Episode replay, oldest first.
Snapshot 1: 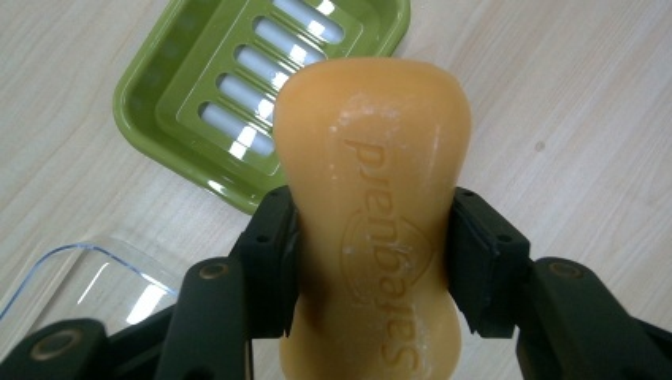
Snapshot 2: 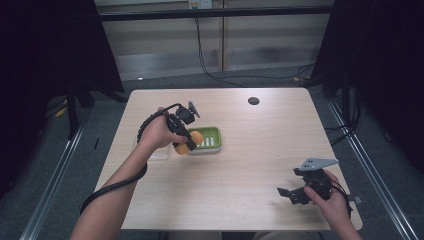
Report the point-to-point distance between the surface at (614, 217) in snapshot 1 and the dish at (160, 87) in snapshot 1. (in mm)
Best guess: 271 mm.
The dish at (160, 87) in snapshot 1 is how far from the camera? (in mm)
About 160 mm.
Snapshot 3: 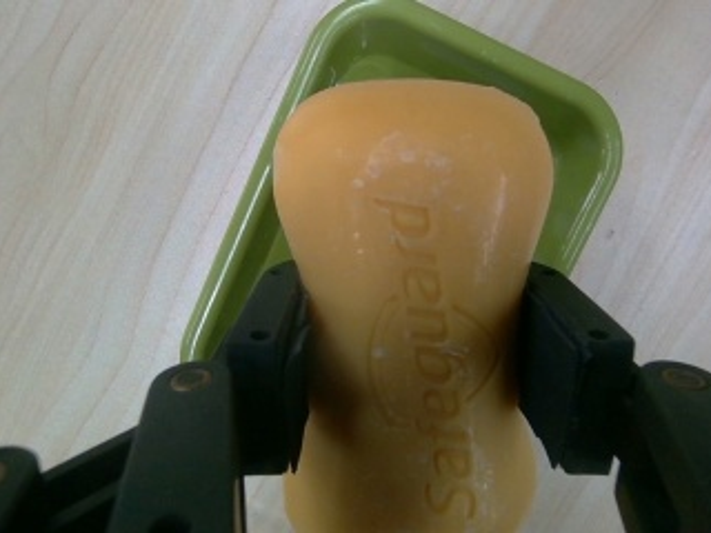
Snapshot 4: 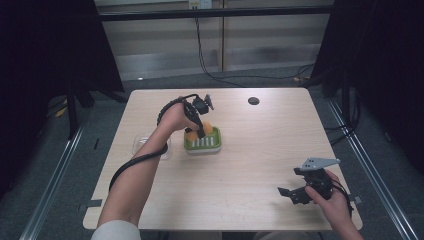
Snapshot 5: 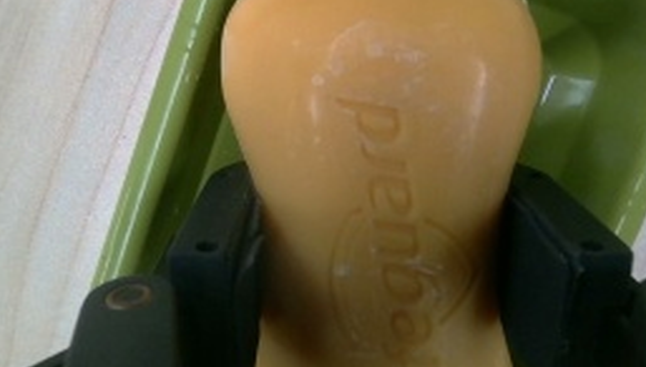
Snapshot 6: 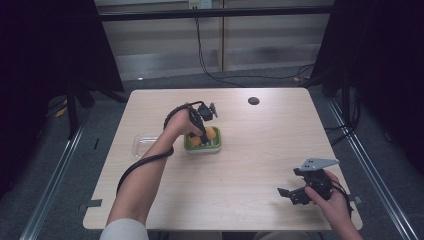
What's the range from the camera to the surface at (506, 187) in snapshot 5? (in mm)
Its depth is about 89 mm.
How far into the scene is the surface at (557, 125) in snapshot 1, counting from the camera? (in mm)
Looks like 206 mm.
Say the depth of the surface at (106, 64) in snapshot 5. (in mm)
I'd estimate 127 mm.
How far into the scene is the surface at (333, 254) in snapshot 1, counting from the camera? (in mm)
The surface at (333, 254) in snapshot 1 sits about 81 mm away.
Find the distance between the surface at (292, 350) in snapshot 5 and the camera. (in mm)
Approximately 88 mm.
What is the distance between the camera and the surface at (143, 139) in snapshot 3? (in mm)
The surface at (143, 139) in snapshot 3 sits about 160 mm away.
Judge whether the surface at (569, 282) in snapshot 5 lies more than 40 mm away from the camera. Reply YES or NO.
YES
